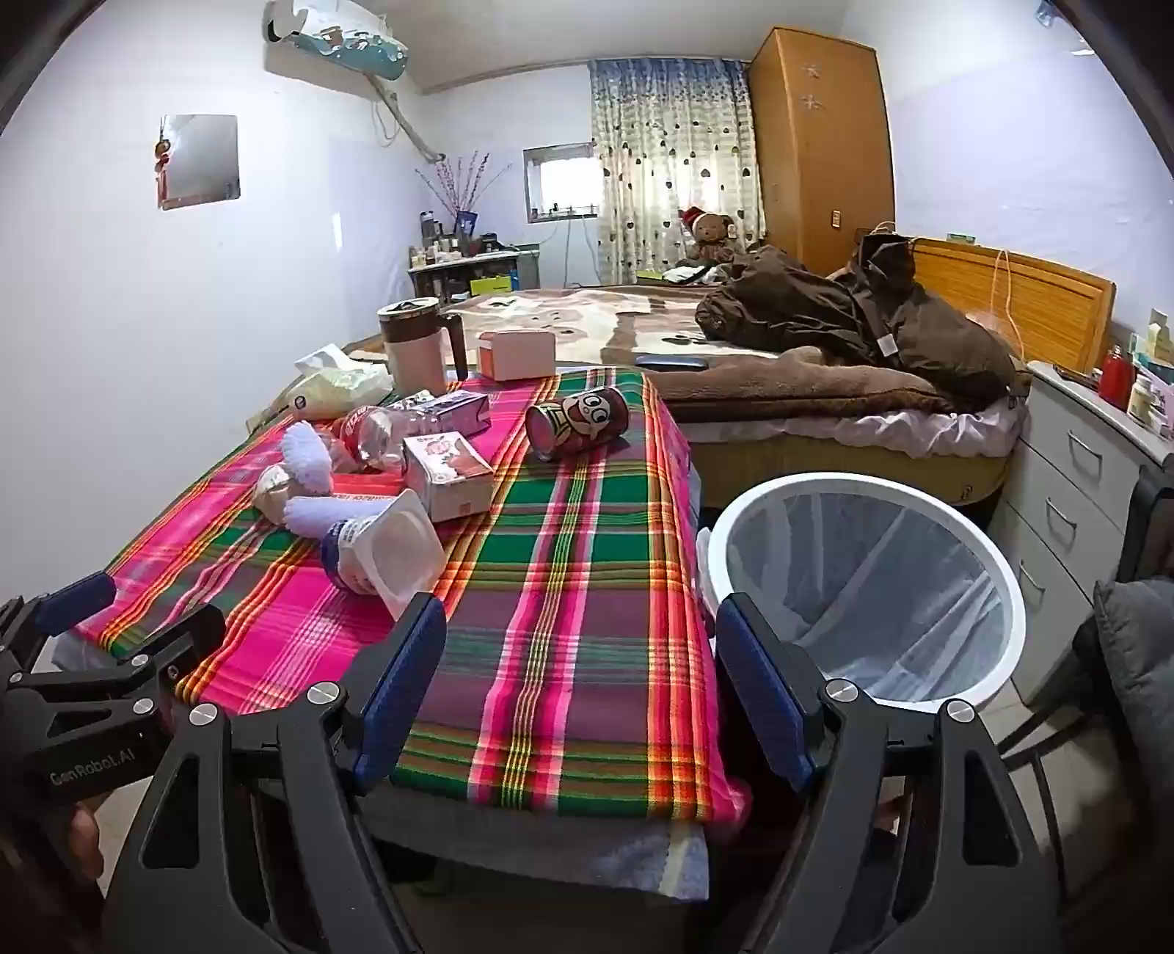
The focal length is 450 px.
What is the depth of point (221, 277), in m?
1.08
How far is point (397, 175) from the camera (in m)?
2.00
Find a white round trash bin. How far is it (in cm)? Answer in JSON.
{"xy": [862, 571], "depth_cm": 34.3}
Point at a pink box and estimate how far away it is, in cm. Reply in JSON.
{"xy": [507, 356], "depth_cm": 57.6}
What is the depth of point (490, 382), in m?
0.61
